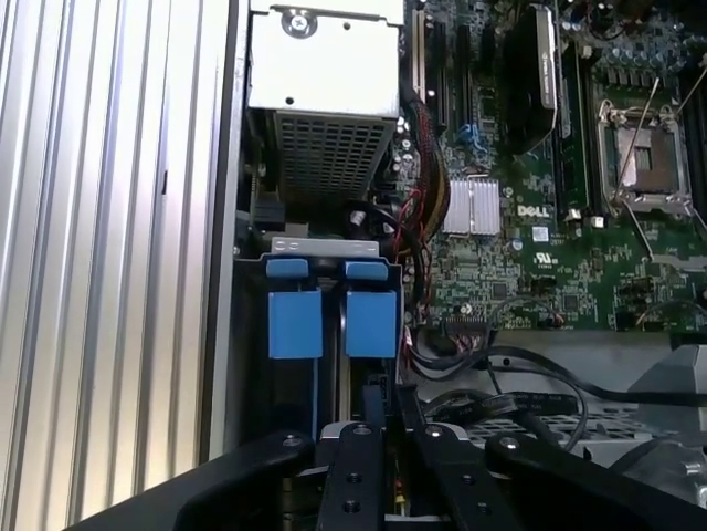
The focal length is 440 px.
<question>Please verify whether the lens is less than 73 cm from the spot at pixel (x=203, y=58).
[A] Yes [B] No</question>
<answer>A</answer>
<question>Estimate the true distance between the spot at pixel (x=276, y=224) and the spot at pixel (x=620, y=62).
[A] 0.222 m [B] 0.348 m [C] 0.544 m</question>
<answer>B</answer>
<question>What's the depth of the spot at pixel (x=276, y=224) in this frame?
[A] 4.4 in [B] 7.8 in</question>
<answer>B</answer>
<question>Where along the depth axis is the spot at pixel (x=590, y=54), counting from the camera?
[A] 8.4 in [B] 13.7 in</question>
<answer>B</answer>
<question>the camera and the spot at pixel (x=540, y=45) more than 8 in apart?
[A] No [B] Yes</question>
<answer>B</answer>
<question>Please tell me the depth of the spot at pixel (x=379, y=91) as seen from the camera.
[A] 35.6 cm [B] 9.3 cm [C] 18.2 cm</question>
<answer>C</answer>
